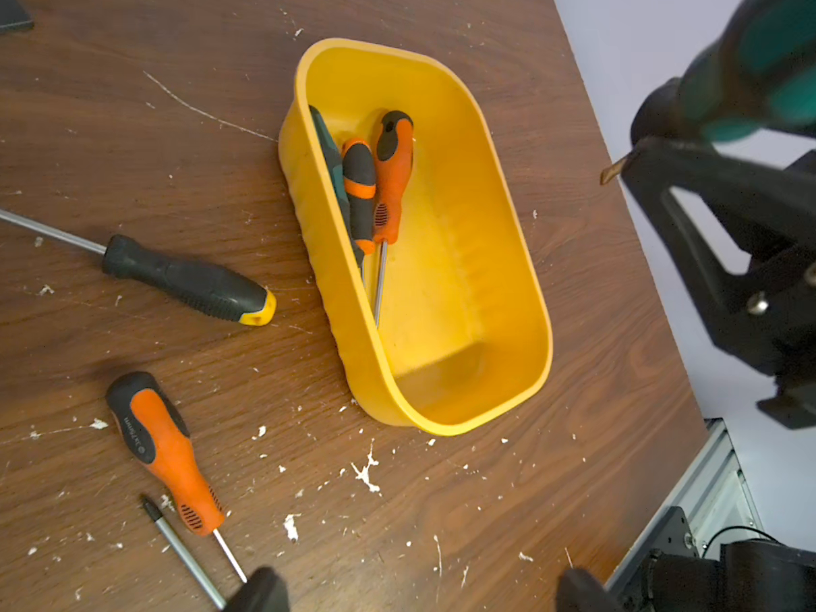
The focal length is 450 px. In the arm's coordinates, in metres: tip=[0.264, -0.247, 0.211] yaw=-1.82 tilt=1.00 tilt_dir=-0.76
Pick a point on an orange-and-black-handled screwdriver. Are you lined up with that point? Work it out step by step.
Orange-and-black-handled screwdriver: pixel (161, 447)
Where the gripper would land if lowered straight down: (201, 530)
Error right in the picture ≈ -0.026 m
Error up in the picture ≈ 0.036 m
Picture right, in the arm's axes = (cos(yaw), sin(yaw)) = (cos(-1.82), sin(-1.82)) = (-0.247, -0.969)
Picture up, in the arm's axes = (-sin(yaw), cos(yaw)) = (0.969, -0.247)
Move = error right * picture right + error up * picture up = -0.026 * (-0.247, -0.969) + 0.036 * (0.969, -0.247) = (0.041, 0.016) m
New position = tip + move = (0.264, -0.247) + (0.041, 0.016) = (0.305, -0.231) m
Length of the move = sqrt(0.041^2 + 0.016^2) = 0.044 m
Lined up (within 0.02 m)? 0.044 >= 0.02, so no
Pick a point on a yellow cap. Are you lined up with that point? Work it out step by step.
Yellow cap: pixel (262, 314)
Where the gripper would land if lowered straight down: (201, 530)
Error right in the picture ≈ 0.014 m
Error up in the picture ≈ 0.108 m
Picture right, in the arm's axes = (cos(yaw), sin(yaw)) = (cos(-1.82), sin(-1.82)) = (-0.247, -0.969)
Picture up, in the arm's axes = (-sin(yaw), cos(yaw)) = (0.969, -0.247)
Move = error right * picture right + error up * picture up = 0.014 * (-0.247, -0.969) + 0.108 * (0.969, -0.247) = (0.101, -0.040) m
New position = tip + move = (0.264, -0.247) + (0.101, -0.040) = (0.365, -0.287) m
Length of the move = sqrt(0.101^2 + (-0.040)^2) = 0.109 m
Lined up (within 0.02 m)? 0.109 >= 0.02, so no
